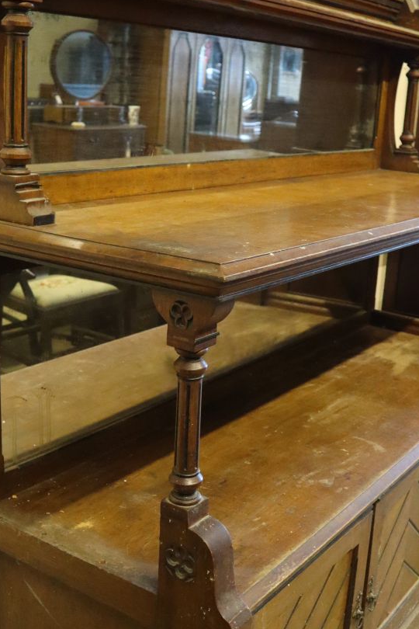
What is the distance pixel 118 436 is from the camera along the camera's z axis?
1.94m

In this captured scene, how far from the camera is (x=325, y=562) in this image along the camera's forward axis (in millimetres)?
1668

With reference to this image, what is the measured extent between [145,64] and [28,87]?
0.38 metres

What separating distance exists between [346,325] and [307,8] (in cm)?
124

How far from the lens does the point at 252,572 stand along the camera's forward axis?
1473 millimetres

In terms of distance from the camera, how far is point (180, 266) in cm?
119

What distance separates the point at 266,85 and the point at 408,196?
48cm

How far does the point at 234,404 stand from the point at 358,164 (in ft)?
3.21

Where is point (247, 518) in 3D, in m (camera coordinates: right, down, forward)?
(0.07, 0.39, 1.64)

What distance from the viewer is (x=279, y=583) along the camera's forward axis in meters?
1.47

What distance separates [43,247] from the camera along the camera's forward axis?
4.42 ft

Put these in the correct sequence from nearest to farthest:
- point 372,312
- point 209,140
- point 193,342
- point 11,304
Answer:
point 193,342
point 11,304
point 209,140
point 372,312

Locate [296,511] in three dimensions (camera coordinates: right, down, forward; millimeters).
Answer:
(173, 387, 1676)

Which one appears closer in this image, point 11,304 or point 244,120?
point 11,304

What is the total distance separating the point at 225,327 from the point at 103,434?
0.72 metres

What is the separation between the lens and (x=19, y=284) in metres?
1.78

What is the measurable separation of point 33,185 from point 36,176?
0.03m

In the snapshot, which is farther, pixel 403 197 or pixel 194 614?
pixel 403 197

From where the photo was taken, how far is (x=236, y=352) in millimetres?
2494

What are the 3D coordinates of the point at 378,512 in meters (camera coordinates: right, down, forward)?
(0.37, 0.43, 1.85)

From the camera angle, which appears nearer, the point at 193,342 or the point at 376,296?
the point at 193,342

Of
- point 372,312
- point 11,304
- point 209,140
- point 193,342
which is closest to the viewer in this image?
point 193,342

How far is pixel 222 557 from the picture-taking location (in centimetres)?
133
